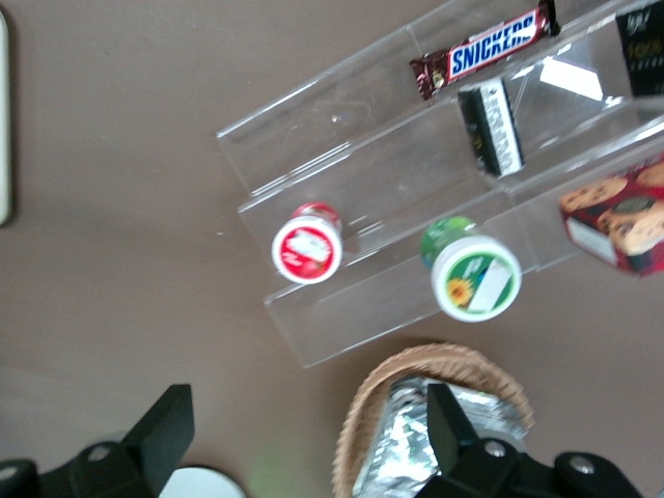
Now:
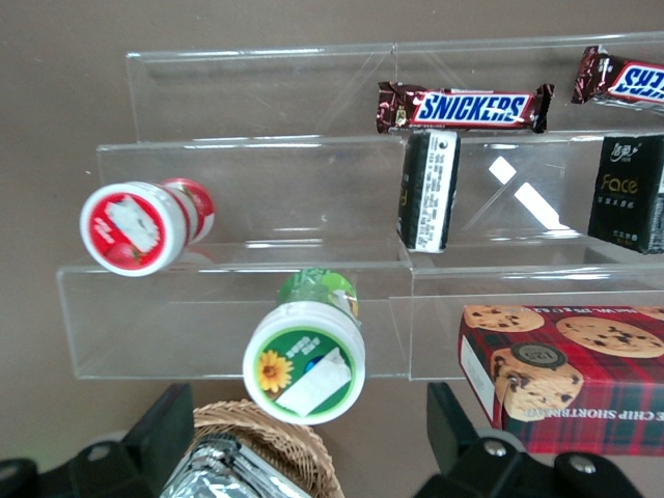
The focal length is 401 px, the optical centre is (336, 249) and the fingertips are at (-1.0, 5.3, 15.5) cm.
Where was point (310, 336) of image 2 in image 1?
[474, 259]
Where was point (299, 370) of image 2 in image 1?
[475, 283]
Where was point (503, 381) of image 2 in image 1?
[615, 232]
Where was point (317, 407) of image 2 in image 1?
[496, 301]
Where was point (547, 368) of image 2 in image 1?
[643, 210]
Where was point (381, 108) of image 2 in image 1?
[419, 81]
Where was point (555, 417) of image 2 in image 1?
[663, 240]
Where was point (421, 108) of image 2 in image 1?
[452, 65]
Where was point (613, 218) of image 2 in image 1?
[650, 76]
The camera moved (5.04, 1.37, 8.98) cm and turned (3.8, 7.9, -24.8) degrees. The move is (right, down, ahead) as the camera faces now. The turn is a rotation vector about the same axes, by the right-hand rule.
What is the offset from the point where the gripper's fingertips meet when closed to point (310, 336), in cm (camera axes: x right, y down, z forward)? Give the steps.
Match in image 1: (474, 259)
Lens distortion: small
With the camera's turn undone = (474, 259) rotated by (-3.8, -7.9, 24.8) degrees = (395, 328)
Parallax in x = 395 - 310 = 85 px
Pixels from centre = 395 - 336 = 59 px
Depth = (focal length · move right - pixels from centre · move ahead) / parallax = (401 · 5.04 - 59 · 8.98) / 85 = (2021.04 - 529.82) / 85 = 1491.22 / 85 = 17.5 cm
Right of the camera = (x - centre x) · depth / focal length = (310 - 336) · 17.5 / 401 = -1.1 cm
Down from the camera = (y - centre y) · depth / focal length = (336 - 249) · 17.5 / 401 = 3.8 cm
Offset = (right, down, depth) - fingertips = (-1.1, 3.8, 17.5) - (-1.0, 5.3, 15.5) = (-0.1, -1.5, 2.0) cm
If I closed now, would that point be between the fingertips? no
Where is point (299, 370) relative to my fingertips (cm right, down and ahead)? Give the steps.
Match in image 1: (475, 283)
Lens distortion: small
With the camera's turn undone = (475, 283) rotated by (-3.8, -7.9, 24.8) degrees = (387, 350)
Parallax in x = 387 - 299 = 88 px
Pixels from centre = 387 - 336 = 51 px
Depth = (focal length · move right - pixels from centre · move ahead) / parallax = (401 · 5.04 - 51 · 8.98) / 88 = (2021.04 - 457.98) / 88 = 1563.06 / 88 = 17.8 cm
Right of the camera = (x - centre x) · depth / focal length = (299 - 336) · 17.8 / 401 = -1.6 cm
Down from the camera = (y - centre y) · depth / focal length = (370 - 249) · 17.8 / 401 = 5.4 cm
Offset = (right, down, depth) - fingertips = (-1.6, 5.4, 17.8) - (-1.0, 5.3, 15.5) = (-0.6, 0.1, 2.3) cm
If I closed now, would that point be between the fingertips? no
